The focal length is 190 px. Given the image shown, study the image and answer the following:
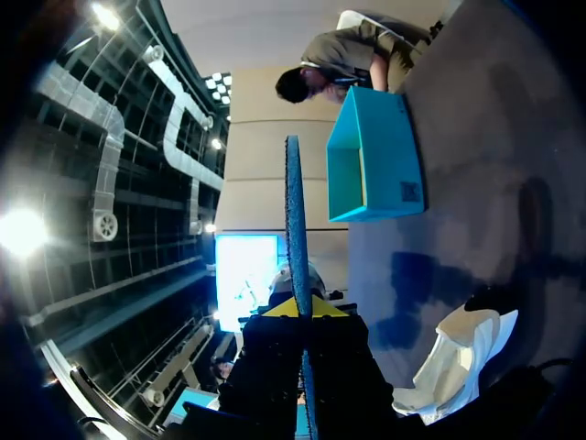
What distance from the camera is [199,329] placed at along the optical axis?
15.583 ft

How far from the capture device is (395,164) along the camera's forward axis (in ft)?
1.143

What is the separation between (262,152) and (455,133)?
224.2cm

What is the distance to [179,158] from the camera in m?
3.962

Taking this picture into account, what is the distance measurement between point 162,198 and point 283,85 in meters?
4.634

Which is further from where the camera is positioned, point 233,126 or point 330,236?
point 233,126

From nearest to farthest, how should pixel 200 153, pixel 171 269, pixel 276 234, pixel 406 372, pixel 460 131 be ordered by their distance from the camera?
pixel 460 131 < pixel 406 372 < pixel 276 234 < pixel 171 269 < pixel 200 153

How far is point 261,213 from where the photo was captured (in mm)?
2019

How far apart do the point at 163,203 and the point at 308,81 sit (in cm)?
479.9

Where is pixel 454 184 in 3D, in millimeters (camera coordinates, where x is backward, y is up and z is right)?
(-258, 71, 259)

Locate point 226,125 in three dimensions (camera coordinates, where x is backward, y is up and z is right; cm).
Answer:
(-513.7, 316.9, -251.2)

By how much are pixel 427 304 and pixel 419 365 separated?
0.155 m

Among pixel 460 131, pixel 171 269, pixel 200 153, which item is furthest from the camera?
pixel 200 153

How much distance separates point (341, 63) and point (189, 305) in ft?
20.492

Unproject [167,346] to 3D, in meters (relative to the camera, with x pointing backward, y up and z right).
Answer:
(-3.306, -3.152, -3.637)

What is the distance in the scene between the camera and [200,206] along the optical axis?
5458 mm

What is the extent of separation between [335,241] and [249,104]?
204.2cm

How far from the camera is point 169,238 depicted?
4.240 metres

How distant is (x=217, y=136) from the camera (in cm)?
513.2

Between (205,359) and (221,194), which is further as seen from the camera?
(205,359)

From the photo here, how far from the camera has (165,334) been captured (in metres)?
3.385

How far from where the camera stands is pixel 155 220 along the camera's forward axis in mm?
3678
